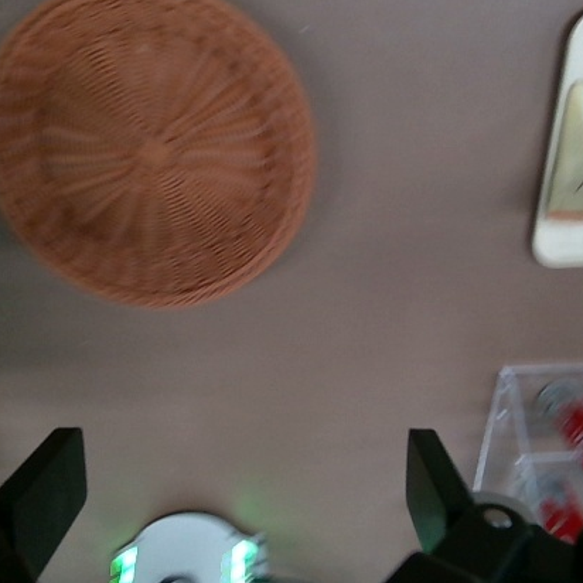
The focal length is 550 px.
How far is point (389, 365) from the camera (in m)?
0.662
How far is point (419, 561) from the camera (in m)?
0.086
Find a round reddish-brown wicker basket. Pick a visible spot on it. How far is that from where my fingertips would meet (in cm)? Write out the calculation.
Where the fingertips would meet: at (250, 437), depth ≈ 16.3 cm
Round reddish-brown wicker basket: at (147, 145), depth ≈ 52.0 cm
Forward = object depth - fingertip depth = 52.0 - 16.3 = 35.7 cm
Right of the fingertips ≈ -12.4 cm
Down from the fingertips ≈ -16.3 cm
Distance = sqrt(forward^2 + right^2 + down^2) = sqrt(35.7^2 + (-12.4)^2 + (-16.3)^2) = 41.2 cm
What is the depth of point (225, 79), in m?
0.497
